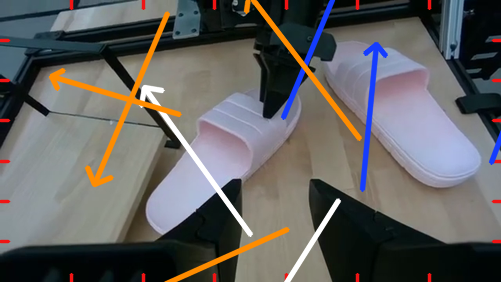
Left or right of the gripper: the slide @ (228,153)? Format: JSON {"estimate": "left"}
